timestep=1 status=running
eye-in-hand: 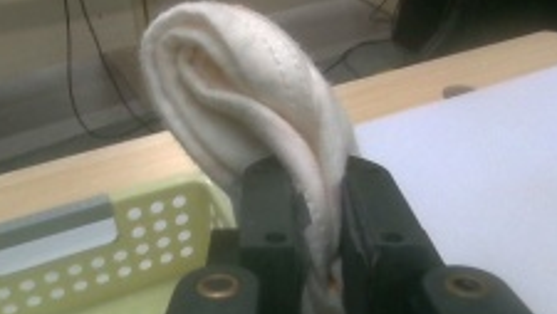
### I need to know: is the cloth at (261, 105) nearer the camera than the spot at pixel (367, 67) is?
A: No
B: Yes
B

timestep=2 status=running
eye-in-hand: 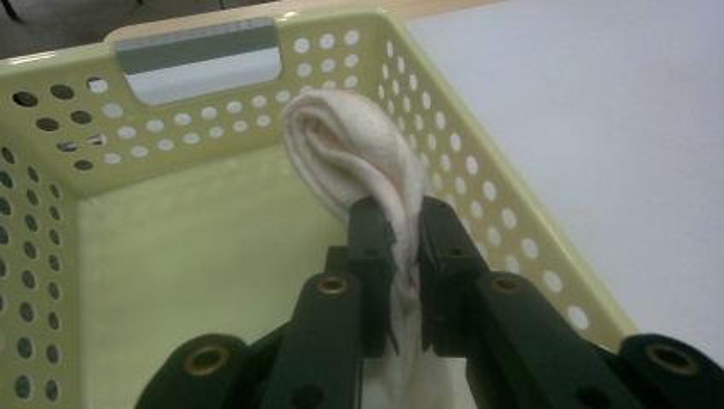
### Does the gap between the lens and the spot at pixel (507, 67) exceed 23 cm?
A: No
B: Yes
B

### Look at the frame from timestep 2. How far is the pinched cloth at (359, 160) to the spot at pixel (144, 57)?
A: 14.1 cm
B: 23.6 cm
A

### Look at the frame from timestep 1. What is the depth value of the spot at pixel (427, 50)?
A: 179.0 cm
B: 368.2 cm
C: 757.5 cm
A

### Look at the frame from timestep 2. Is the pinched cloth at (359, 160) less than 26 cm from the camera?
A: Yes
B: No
A

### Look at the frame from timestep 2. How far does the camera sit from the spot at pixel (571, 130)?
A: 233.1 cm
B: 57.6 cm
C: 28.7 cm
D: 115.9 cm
C

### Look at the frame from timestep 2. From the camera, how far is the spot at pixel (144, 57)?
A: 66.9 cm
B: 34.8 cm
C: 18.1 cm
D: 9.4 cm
C

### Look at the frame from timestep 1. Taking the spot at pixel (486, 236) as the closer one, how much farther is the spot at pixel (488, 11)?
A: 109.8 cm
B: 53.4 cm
A

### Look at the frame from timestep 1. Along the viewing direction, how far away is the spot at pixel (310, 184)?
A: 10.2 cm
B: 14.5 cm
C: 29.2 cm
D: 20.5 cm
A

